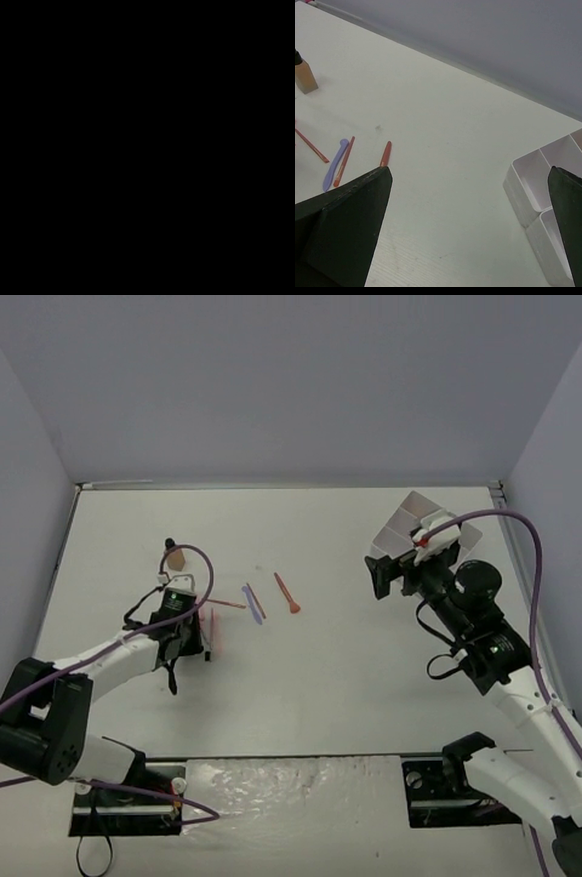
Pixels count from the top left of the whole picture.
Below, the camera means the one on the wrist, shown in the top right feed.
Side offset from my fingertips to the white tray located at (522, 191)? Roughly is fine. It comes to 0.08 metres right.
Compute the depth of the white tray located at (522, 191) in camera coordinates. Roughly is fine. It's about 0.41 metres away.
